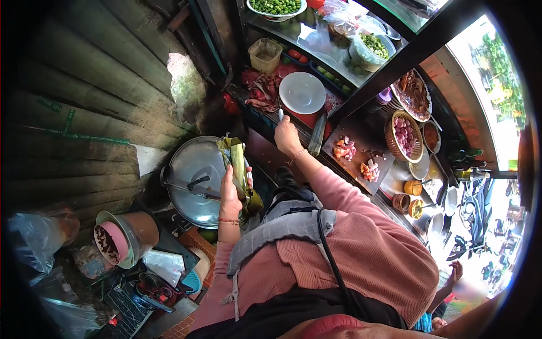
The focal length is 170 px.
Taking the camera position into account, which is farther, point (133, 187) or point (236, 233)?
point (133, 187)

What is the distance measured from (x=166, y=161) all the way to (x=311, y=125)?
0.61 meters

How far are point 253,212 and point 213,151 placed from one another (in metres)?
0.30

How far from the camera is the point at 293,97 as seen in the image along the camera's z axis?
545 mm

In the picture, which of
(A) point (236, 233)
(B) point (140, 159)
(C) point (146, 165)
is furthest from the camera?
(C) point (146, 165)

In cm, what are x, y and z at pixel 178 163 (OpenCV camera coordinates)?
(-35.9, -1.8, 63.1)

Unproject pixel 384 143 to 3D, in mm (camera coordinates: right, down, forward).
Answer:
(426, -89, 525)

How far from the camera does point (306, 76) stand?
1.726 ft

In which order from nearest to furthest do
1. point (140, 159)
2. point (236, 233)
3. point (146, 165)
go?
point (236, 233) → point (140, 159) → point (146, 165)

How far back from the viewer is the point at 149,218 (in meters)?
0.56

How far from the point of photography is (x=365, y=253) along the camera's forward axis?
0.17m

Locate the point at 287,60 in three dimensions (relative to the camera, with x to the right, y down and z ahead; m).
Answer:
(0.075, -0.405, 0.559)

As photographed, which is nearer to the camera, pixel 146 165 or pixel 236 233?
pixel 236 233

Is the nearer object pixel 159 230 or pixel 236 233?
pixel 236 233

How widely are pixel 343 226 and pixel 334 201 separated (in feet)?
0.47

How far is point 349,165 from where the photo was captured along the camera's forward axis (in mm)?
524

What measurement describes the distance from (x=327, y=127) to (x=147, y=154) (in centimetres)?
66.1

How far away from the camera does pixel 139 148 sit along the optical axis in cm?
46.3

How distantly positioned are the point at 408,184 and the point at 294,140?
51.5 centimetres

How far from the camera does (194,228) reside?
40.11 inches

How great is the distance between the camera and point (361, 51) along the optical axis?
29.8 cm

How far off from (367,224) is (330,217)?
61mm

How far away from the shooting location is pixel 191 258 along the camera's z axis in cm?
59.3
